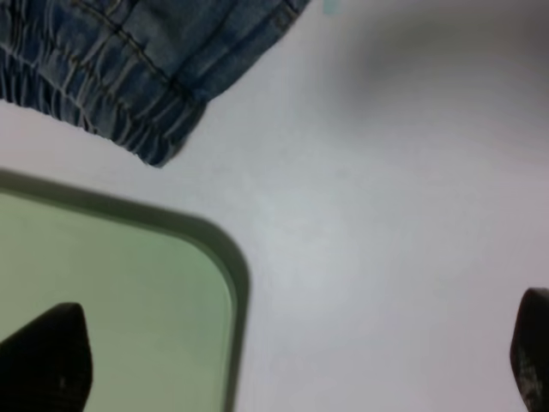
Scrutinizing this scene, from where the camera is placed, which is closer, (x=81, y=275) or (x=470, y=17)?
(x=470, y=17)

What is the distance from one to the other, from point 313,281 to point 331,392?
5.4 cm

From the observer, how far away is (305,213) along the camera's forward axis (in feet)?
0.722

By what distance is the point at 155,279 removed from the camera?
0.836 feet

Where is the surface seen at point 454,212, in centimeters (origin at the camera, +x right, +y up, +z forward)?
(6.9, -0.4, 20.0)

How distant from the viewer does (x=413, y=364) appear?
221mm

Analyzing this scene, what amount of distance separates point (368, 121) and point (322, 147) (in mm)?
21

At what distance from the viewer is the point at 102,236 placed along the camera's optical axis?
260mm

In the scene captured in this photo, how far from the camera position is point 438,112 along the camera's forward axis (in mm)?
193

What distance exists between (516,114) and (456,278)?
66 millimetres

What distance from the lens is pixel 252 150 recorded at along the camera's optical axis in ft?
0.726

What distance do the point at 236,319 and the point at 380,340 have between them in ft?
0.220

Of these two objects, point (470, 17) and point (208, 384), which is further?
point (208, 384)

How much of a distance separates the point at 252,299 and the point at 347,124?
92 mm

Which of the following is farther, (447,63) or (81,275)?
(81,275)

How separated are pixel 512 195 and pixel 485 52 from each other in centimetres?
5.2

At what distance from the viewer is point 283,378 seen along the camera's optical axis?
0.805 feet

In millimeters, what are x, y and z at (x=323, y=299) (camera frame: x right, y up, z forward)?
(22, -42, 227)

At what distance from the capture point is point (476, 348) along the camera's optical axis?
0.689ft

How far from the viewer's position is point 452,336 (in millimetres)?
212

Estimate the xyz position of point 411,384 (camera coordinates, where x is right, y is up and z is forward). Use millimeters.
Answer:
(58, -77, 223)
